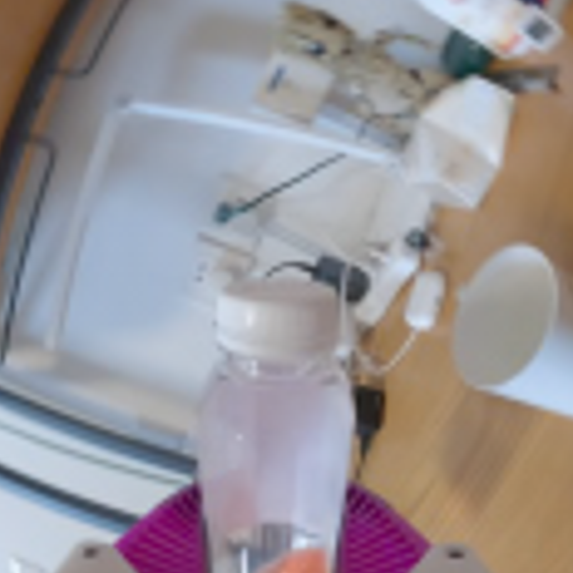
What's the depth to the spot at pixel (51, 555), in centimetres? 65.1 centimeters
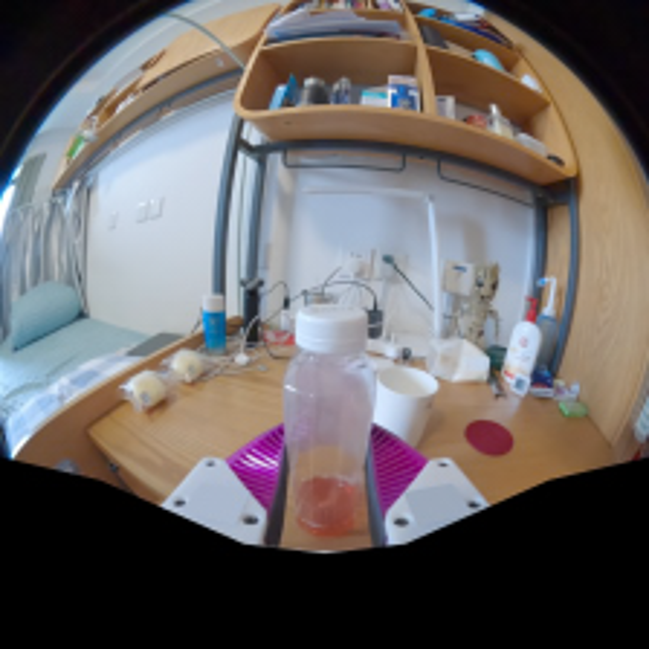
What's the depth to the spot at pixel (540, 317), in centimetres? 45.3 centimeters
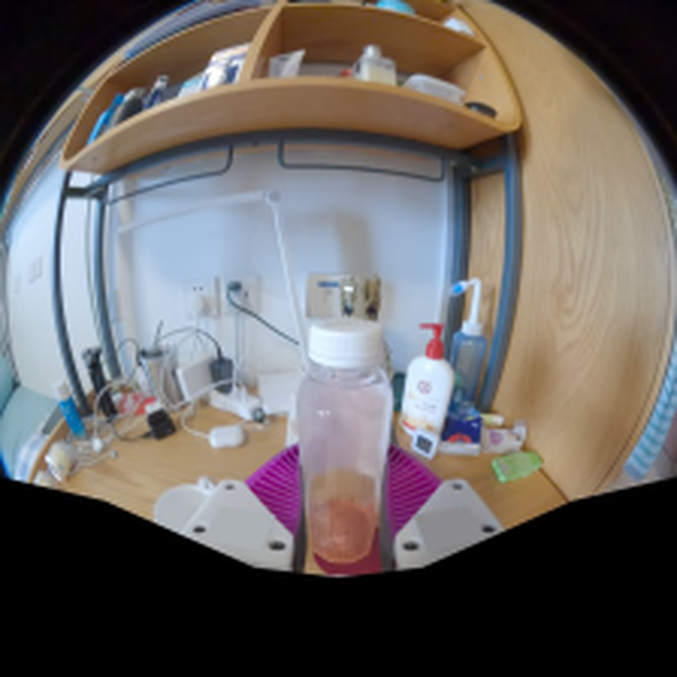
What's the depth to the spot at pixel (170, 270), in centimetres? 46.9 centimeters
